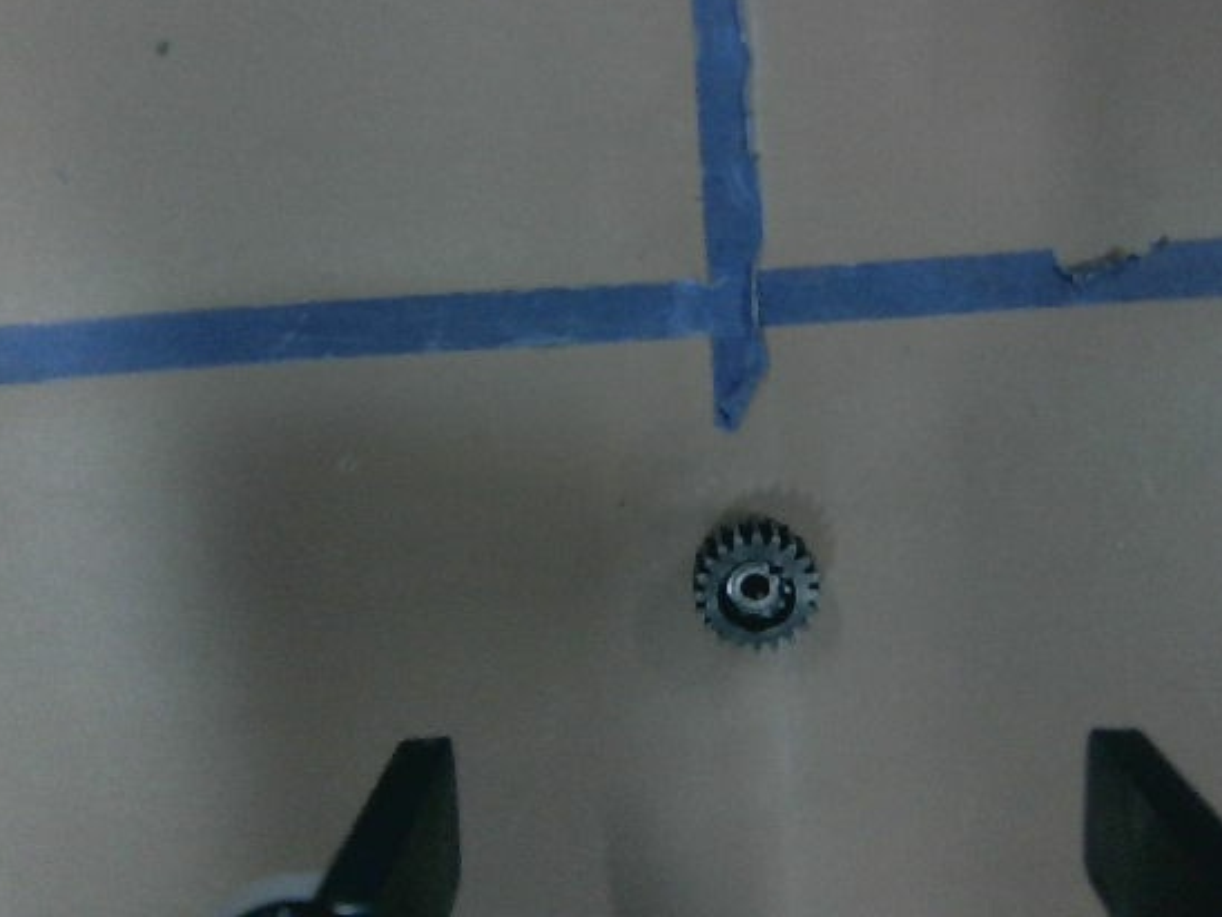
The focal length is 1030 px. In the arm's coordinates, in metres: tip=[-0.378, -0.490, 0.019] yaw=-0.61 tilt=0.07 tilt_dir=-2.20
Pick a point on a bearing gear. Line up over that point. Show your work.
Bearing gear: at (754, 572)
Going straight down, the gripper lands at: (751, 671)
Error right in the picture ≈ 0.000 m
Error up in the picture ≈ 0.022 m
Picture right, in the arm's axes = (cos(yaw), sin(yaw)) = (cos(-0.61), sin(-0.61)) = (0.820, -0.573)
Picture up, in the arm's axes = (-sin(yaw), cos(yaw)) = (0.573, 0.820)
Move = error right × picture right + error up × picture up = 0.000 × (0.820, -0.573) + 0.022 × (0.573, 0.820) = (0.013, 0.018) m
Goal = tip + move = (-0.378, -0.490) + (0.013, 0.018) = (-0.365, -0.472) m
Length of the move = √(0.013² + 0.018²) = 0.022 m
Already lined up (within 0.02 m)? 0.022 ≥ 0.02, so no
